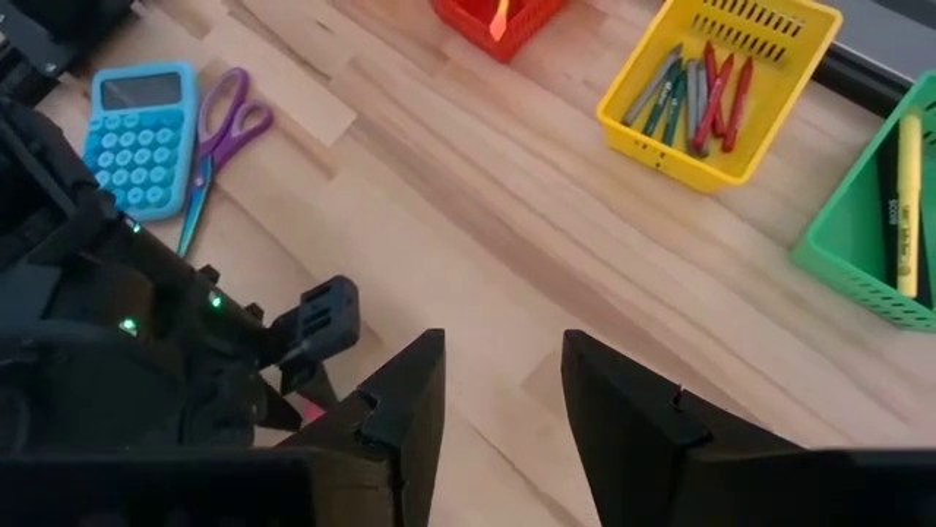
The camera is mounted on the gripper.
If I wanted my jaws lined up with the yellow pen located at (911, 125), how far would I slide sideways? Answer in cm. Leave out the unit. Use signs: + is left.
-30.1

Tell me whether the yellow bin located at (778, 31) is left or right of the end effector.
right

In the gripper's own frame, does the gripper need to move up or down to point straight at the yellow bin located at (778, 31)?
up

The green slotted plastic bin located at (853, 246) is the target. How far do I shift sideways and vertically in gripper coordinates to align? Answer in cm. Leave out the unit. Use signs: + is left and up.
-27.4, -5.2

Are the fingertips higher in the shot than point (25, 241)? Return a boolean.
false

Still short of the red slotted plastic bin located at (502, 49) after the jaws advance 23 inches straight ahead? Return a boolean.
false

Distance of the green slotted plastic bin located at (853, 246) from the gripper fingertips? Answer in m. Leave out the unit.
0.363

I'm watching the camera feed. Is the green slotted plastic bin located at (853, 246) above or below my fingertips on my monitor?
above

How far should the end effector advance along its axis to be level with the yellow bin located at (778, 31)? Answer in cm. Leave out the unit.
30.7

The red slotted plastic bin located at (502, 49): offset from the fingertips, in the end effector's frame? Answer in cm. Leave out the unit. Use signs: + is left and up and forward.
-2.2, 8.6, 34.7

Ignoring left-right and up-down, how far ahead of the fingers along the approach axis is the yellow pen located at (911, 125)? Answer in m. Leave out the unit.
0.247

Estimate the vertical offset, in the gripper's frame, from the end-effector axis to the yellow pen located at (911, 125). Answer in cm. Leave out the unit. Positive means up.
3.2

